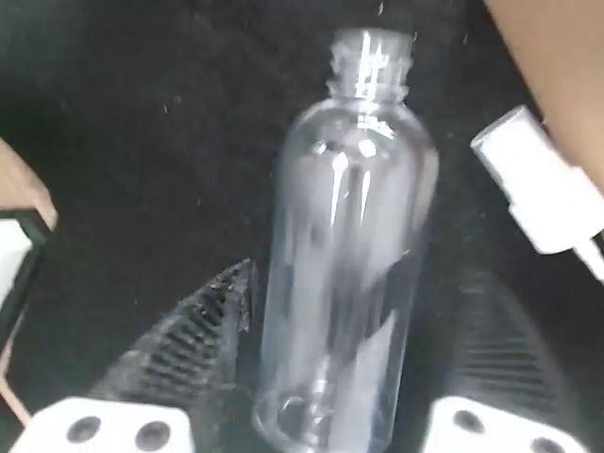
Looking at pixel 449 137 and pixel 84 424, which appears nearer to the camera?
pixel 84 424

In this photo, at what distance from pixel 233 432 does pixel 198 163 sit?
0.324ft

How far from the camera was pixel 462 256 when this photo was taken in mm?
146

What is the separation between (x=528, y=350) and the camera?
0.336ft

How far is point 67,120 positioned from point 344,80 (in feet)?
0.307

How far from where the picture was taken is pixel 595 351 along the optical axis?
14.9 cm

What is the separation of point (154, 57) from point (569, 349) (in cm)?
17.3

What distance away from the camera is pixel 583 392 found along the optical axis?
15.0 centimetres

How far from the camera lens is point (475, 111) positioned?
0.141 metres

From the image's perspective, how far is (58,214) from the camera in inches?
5.83

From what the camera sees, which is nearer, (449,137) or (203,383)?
(203,383)

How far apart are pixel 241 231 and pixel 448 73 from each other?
0.283 feet

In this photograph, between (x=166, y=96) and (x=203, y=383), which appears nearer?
(x=203, y=383)

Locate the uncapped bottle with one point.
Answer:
(349, 236)

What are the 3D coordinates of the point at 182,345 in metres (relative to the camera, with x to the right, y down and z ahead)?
(-0.029, 0.031, 0.109)

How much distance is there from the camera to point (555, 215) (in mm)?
127

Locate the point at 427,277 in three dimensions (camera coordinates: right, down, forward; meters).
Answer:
(0.045, 0.019, 0.147)

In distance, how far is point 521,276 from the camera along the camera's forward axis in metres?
0.147
